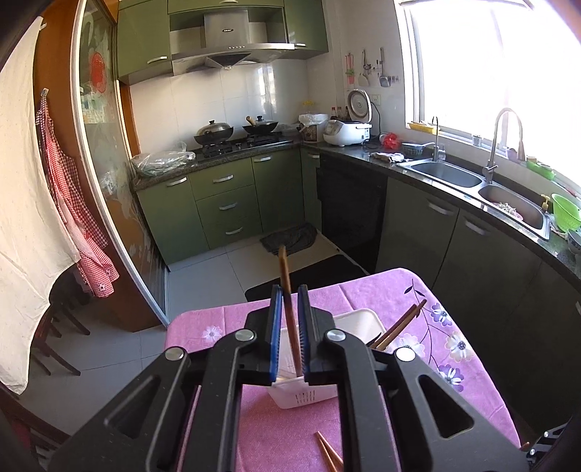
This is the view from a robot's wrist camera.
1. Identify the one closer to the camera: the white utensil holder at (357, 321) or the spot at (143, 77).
The white utensil holder at (357, 321) is nearer the lens.
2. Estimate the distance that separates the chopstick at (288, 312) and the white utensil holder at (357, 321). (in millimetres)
Close to 153 mm.
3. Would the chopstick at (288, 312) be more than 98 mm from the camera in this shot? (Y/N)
Y
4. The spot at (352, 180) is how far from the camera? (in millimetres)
The camera is 1203 mm from the spot at (352, 180).
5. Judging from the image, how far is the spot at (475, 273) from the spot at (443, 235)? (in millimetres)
Around 218 mm.
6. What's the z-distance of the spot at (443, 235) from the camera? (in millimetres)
I'd estimate 768 mm.
